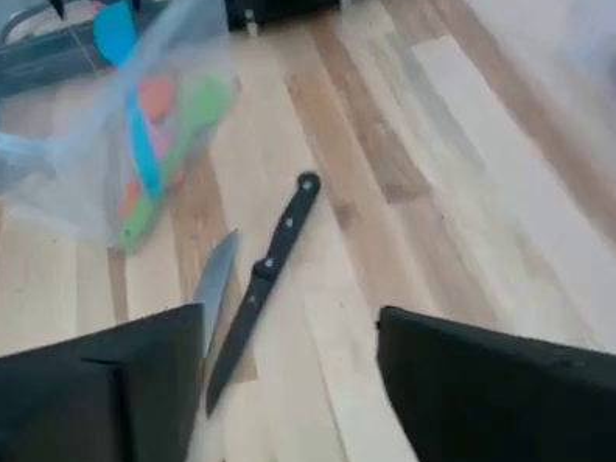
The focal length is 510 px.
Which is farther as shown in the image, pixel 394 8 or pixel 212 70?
pixel 394 8

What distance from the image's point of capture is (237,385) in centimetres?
34.6

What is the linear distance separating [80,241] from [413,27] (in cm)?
40.7

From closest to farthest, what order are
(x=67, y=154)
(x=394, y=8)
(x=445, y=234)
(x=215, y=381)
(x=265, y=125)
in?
1. (x=67, y=154)
2. (x=215, y=381)
3. (x=445, y=234)
4. (x=265, y=125)
5. (x=394, y=8)

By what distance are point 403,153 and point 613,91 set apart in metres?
0.192

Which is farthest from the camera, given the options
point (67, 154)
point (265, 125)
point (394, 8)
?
point (394, 8)

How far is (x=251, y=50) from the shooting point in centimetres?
56.1

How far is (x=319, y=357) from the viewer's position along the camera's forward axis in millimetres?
355

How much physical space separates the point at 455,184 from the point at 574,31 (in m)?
0.204

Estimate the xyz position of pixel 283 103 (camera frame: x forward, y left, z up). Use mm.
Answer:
(508, 25, 127)

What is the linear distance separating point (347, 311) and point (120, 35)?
340 millimetres

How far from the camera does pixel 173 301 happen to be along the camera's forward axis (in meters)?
0.387

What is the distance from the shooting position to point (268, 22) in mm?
582

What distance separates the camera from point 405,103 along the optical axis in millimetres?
493

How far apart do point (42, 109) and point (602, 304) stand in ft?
1.717

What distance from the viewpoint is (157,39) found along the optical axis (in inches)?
13.58

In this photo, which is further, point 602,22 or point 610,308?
point 602,22

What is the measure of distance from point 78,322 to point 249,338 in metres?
0.141

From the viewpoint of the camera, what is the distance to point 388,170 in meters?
0.448

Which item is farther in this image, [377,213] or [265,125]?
[265,125]

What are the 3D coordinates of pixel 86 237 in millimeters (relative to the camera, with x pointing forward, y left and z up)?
(420, 194, -5)

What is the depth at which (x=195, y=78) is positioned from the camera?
0.434 meters

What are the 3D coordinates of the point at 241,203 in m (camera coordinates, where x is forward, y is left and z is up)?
(0.438, 0.059, 0.024)
